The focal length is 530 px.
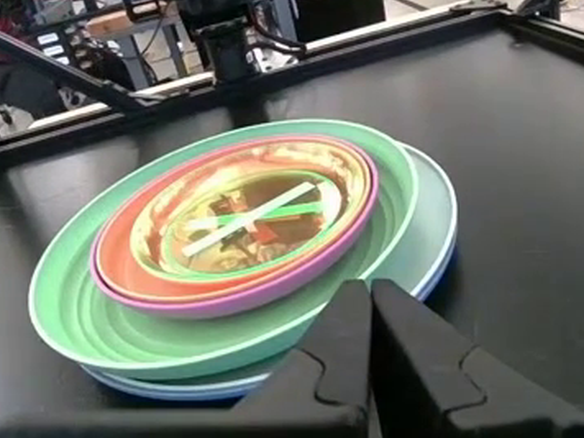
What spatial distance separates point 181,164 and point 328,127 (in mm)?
118

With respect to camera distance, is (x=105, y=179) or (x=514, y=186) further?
(x=105, y=179)

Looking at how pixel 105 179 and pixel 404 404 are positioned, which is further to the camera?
pixel 105 179

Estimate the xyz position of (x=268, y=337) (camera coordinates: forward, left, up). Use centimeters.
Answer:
(25.1, 1.1, -5.5)

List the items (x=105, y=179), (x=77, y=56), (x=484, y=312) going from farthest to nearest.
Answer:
(x=77, y=56)
(x=105, y=179)
(x=484, y=312)

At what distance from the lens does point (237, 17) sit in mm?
676

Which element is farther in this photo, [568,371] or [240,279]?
[240,279]

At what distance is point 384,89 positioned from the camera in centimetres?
60.1

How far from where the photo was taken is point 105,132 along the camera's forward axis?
70.2 cm

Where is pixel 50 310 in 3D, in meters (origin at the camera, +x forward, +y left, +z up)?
(0.317, 0.142, -0.054)

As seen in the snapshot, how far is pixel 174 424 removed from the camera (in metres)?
0.035

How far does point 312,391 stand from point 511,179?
36.3 cm

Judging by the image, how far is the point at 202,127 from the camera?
2.106 ft

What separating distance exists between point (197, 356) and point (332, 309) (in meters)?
0.178

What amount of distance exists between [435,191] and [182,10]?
444 millimetres

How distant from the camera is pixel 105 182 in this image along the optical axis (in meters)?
0.569

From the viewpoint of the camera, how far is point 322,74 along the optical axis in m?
0.701

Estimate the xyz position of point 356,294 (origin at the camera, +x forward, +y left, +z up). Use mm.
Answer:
(96, -12, -14)

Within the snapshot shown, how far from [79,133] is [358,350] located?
2.298 ft

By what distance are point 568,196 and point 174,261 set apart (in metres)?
0.262

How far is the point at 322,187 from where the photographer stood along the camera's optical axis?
358mm

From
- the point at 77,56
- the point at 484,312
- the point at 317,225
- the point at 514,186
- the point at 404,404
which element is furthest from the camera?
the point at 77,56

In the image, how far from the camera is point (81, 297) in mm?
344
